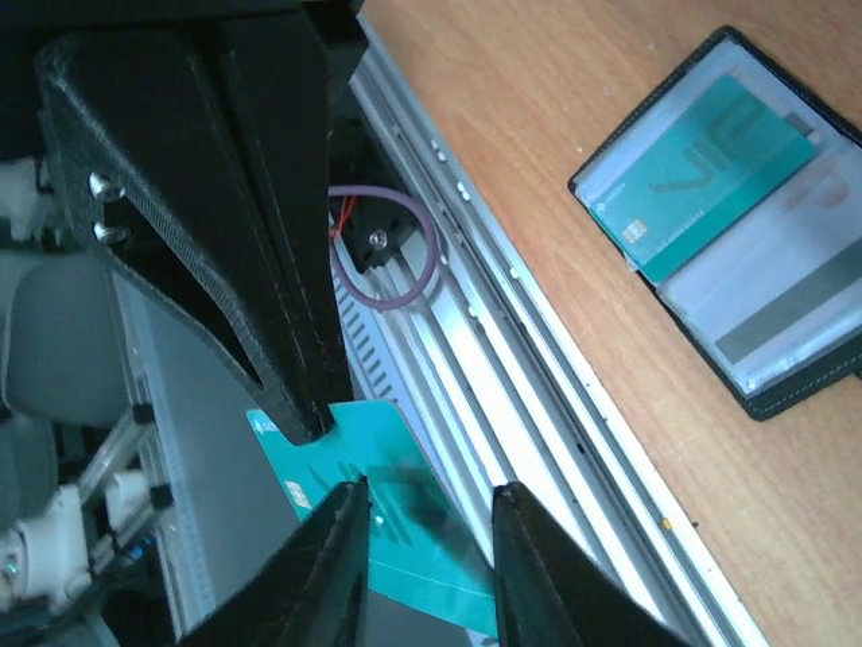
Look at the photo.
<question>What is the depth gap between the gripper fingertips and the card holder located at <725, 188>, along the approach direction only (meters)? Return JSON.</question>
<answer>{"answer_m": 0.170}</answer>
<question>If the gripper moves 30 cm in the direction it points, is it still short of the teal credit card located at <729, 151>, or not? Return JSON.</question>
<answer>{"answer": false}</answer>
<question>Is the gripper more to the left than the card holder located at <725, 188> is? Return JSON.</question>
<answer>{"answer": true}</answer>
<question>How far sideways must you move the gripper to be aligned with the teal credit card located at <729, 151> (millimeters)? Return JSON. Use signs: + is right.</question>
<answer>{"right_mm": 134}</answer>
